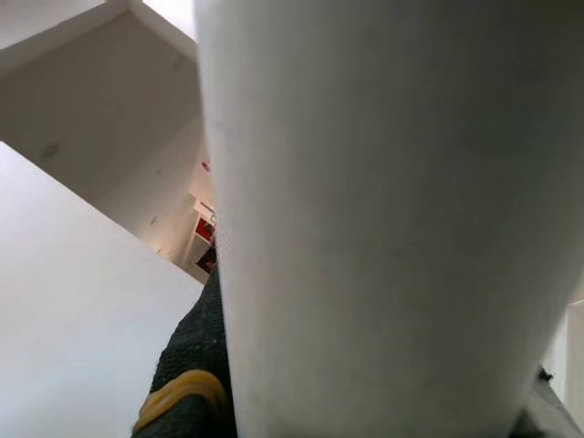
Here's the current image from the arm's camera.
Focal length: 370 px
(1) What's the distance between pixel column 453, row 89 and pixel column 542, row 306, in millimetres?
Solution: 37
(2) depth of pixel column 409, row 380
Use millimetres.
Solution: 59
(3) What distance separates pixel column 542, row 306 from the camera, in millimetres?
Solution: 57
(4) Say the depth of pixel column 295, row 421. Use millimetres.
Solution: 65
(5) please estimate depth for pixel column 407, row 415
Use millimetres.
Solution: 61
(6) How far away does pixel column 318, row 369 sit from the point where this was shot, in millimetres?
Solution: 61
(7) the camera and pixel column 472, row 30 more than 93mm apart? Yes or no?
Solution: no
